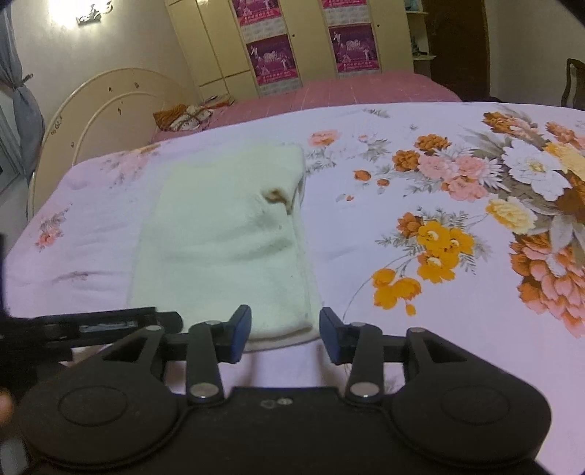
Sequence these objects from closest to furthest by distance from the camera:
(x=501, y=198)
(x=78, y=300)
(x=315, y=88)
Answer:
(x=501, y=198) < (x=78, y=300) < (x=315, y=88)

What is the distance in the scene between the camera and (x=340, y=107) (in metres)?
0.487

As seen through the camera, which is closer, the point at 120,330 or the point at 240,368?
the point at 120,330

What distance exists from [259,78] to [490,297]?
2.610m

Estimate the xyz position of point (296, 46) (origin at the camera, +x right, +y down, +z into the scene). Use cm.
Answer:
(7.6, -179.4, 191.8)

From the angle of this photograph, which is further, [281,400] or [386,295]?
[386,295]

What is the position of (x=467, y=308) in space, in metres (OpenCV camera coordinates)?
(0.134, 0.044, 0.168)

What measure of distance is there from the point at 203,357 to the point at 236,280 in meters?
0.157

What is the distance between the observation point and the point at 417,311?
0.591 ft

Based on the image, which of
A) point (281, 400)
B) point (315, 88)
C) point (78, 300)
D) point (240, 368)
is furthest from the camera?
point (315, 88)

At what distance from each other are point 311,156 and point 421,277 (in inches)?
9.63

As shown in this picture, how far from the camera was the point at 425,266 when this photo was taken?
20.5 cm

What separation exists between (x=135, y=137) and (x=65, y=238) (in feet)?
4.430

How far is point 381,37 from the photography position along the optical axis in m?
1.749

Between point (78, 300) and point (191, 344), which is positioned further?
point (78, 300)

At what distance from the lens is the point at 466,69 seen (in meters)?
2.063

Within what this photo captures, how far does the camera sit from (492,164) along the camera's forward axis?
276 mm

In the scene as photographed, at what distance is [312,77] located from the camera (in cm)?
211.9

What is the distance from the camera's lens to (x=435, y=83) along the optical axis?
1.328 meters

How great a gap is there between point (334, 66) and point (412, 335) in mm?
2590

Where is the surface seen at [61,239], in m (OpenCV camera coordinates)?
(-0.452, -0.021, 0.405)

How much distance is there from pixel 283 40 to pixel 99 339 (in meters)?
2.581

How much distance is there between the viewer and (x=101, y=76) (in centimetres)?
107.6
